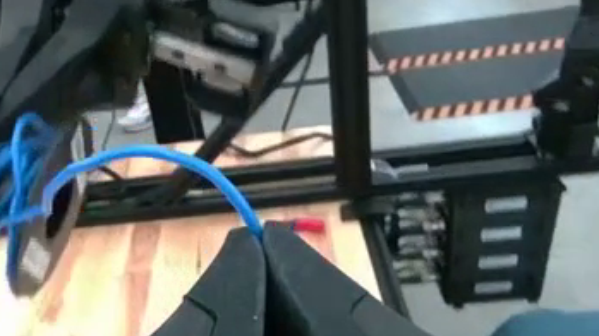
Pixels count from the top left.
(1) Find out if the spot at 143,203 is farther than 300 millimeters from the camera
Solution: Yes
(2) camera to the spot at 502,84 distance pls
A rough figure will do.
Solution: Around 234 centimeters.
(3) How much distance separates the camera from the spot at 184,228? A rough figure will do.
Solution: The spot at 184,228 sits about 64 centimeters away.
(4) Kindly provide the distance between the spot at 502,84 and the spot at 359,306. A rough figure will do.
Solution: About 242 centimeters.
